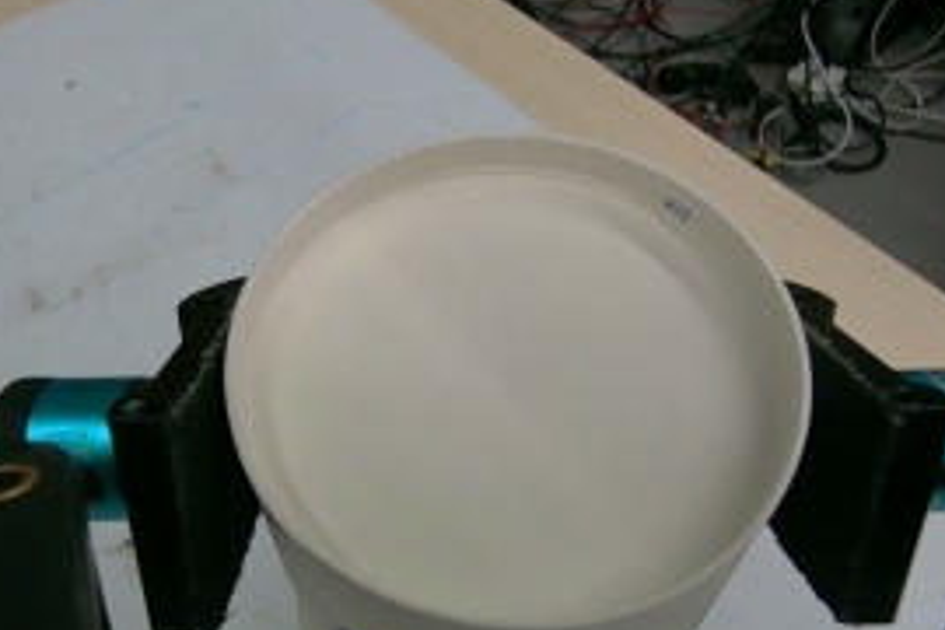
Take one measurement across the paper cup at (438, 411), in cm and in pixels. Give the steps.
Real span ≈ 6.1 cm
Opposite edges: (242, 291), (719, 584)
Span in pixels = √((719 − 242)² + (584 − 291)²) = 560 px
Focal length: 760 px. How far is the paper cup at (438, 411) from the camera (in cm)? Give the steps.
Depth = focal length × real span / span in pixels = 760 × 6.1 / 560 = 8.3 cm
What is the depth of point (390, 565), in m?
0.08
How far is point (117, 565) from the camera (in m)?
0.25
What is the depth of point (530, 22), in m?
0.42
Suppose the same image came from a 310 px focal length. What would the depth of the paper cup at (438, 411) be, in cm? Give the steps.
Depth = focal length × real span / span in pixels = 310 × 6.1 / 560 = 3.4 cm
